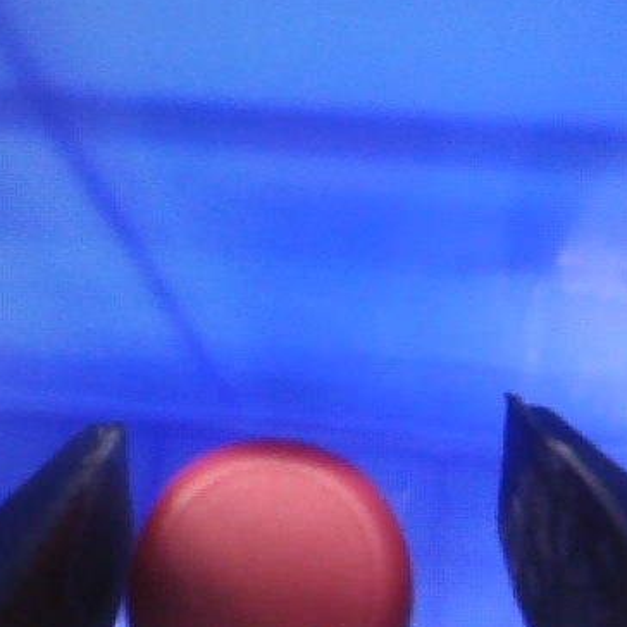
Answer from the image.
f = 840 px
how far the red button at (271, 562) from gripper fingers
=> approx. 13mm
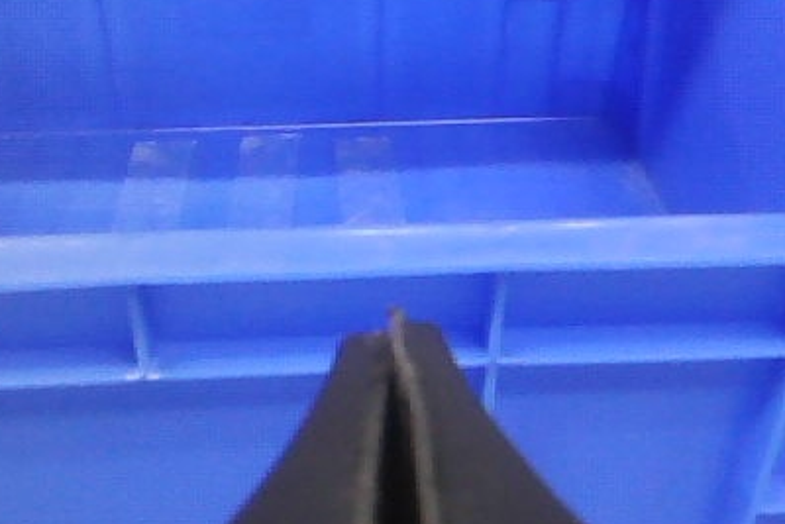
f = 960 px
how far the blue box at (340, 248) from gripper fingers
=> approx. 61mm
